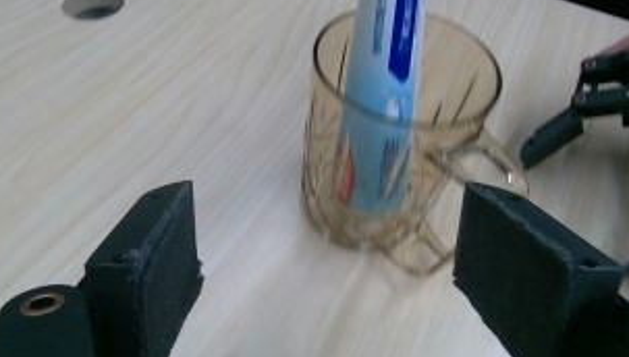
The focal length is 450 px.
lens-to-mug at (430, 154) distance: 0.183 m
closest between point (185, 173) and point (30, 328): Point (30, 328)
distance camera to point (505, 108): 0.332 m
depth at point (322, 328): 0.218 m
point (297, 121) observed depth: 0.302 m
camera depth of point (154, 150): 0.274 m
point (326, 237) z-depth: 0.250 m
